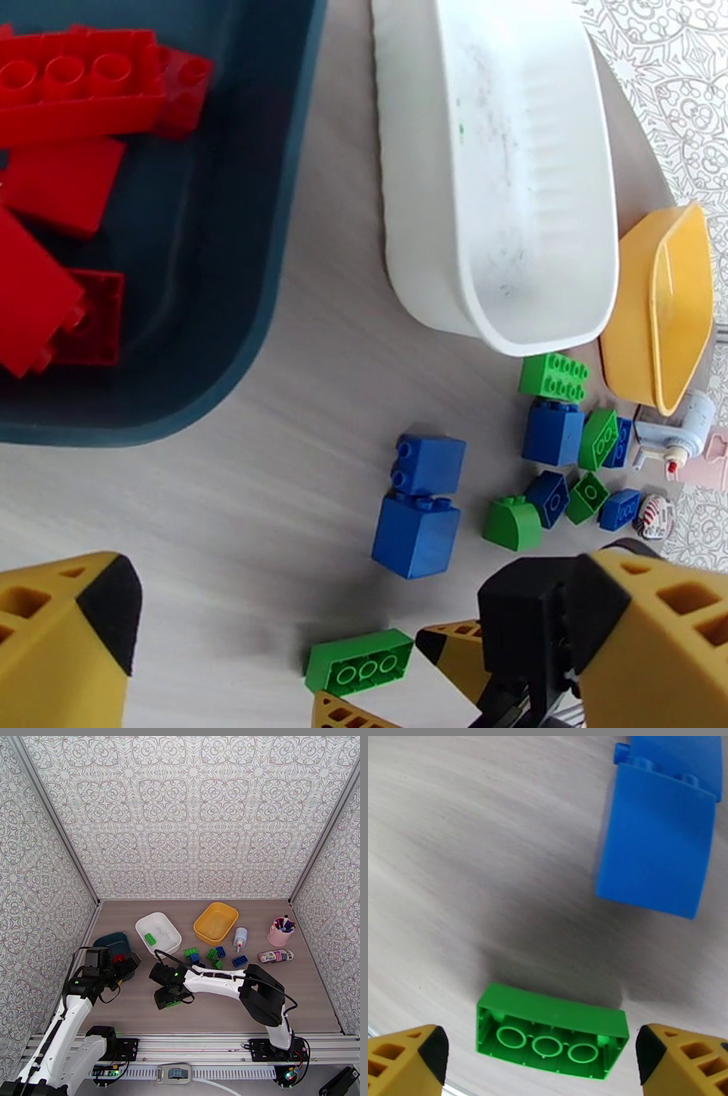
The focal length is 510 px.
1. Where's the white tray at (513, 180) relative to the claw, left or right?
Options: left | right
right
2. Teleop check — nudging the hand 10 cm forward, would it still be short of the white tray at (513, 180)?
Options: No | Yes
Yes
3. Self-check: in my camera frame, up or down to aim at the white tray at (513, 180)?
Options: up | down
up
